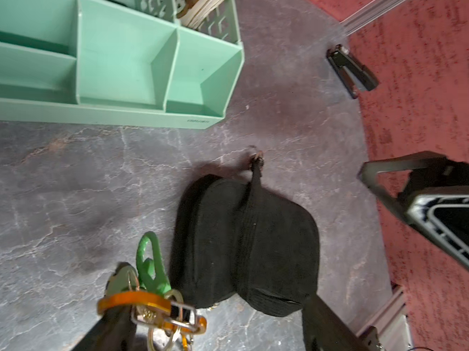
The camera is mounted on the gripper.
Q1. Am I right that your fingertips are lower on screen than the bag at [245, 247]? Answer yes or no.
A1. Yes.

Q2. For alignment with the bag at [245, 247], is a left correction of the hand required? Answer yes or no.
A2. No.

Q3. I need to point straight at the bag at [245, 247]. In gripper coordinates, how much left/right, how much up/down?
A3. Right 3.2 centimetres, down 11.1 centimetres.

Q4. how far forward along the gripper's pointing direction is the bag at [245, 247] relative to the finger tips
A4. 15.0 centimetres.

